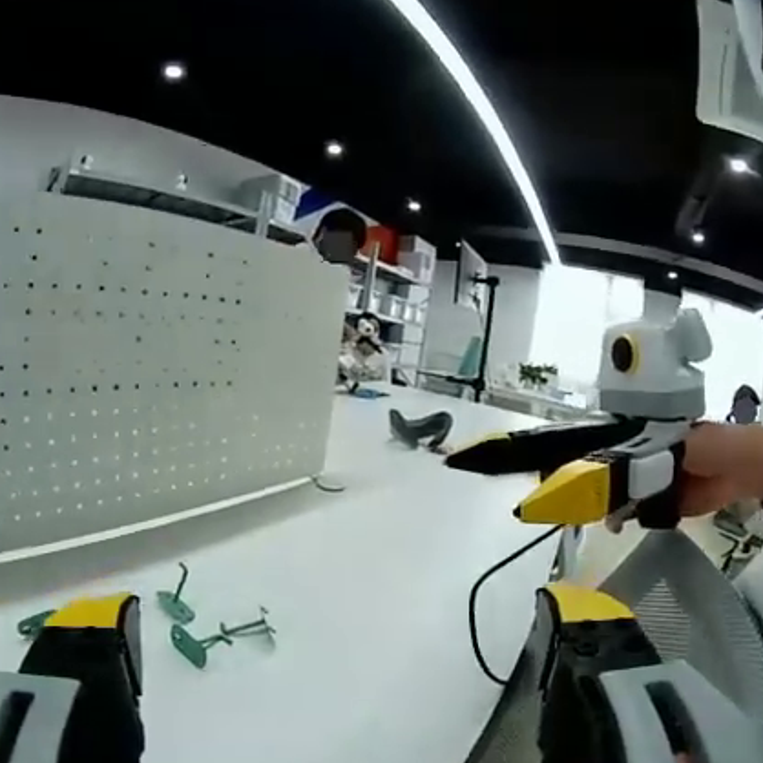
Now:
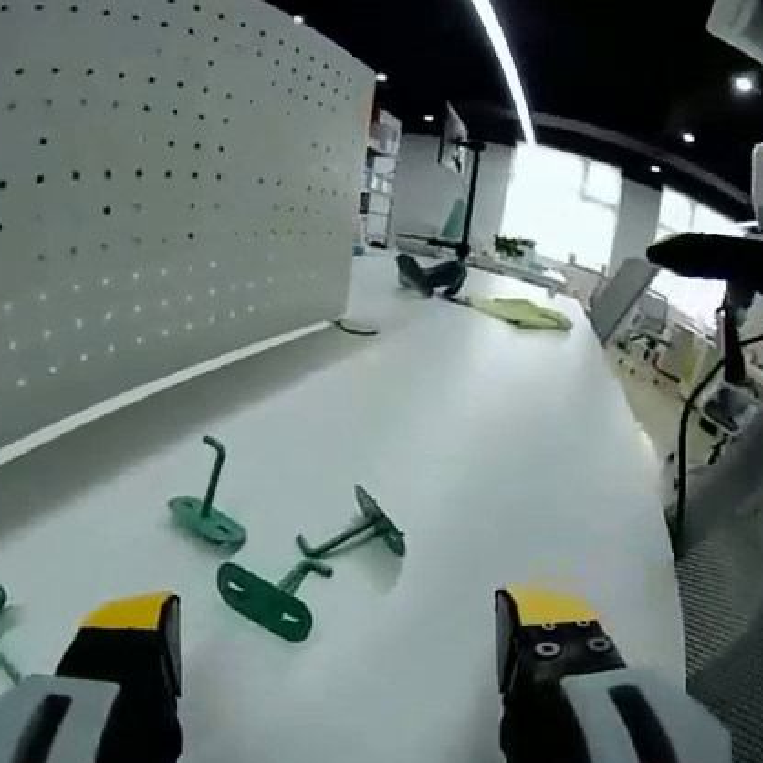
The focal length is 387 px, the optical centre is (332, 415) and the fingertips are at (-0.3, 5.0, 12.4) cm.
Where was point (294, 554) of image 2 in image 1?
[217, 631]
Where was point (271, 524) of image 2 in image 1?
[214, 616]
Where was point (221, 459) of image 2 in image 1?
[185, 574]
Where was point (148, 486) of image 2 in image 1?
[139, 584]
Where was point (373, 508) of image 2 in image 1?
[265, 615]
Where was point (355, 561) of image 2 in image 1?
[250, 643]
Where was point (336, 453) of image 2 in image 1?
[281, 587]
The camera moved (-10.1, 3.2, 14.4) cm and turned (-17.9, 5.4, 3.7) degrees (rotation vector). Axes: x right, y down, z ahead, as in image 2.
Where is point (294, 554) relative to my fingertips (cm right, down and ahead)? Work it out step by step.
Same point in image 1: (217, 631)
Lens distortion: too large to triangulate
Estimated depth: about 17.7 cm
Right of the camera: about -1.8 cm
Down from the camera: about 6.6 cm
Offset = (right, down, depth) - fingertips = (-1.8, 6.6, 17.7) - (-0.3, 5.0, 12.4) = (-1.5, 1.6, 5.3) cm
Between the fingers? no
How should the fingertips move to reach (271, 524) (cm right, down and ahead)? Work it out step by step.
Same point in image 1: (214, 616)
Lens distortion: too large to triangulate
Estimated depth: about 19.3 cm
Right of the camera: about -3.2 cm
Down from the camera: about 5.6 cm
Offset = (right, down, depth) - fingertips = (-3.2, 5.6, 19.3) - (-0.3, 5.0, 12.4) = (-2.9, 0.6, 6.9) cm
Between the fingers? no
